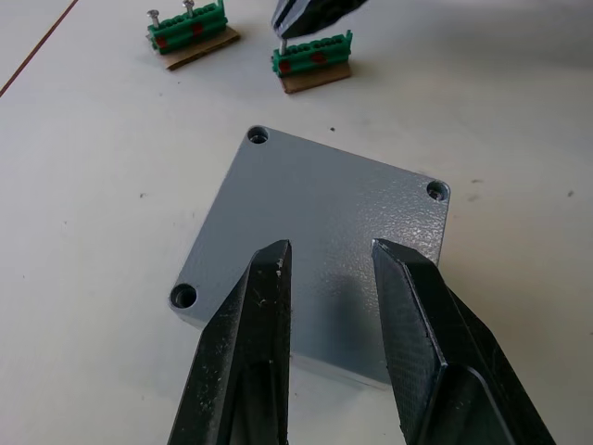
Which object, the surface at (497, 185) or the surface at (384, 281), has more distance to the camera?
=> surface at (497, 185)
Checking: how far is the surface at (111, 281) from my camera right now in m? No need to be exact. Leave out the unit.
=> 0.16
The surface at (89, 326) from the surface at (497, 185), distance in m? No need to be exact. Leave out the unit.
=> 0.21
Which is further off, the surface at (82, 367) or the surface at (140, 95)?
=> surface at (140, 95)
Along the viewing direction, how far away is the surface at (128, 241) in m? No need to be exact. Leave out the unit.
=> 0.17
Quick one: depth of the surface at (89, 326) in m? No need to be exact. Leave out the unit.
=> 0.16
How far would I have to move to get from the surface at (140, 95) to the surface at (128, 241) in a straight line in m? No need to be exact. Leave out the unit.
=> 0.09
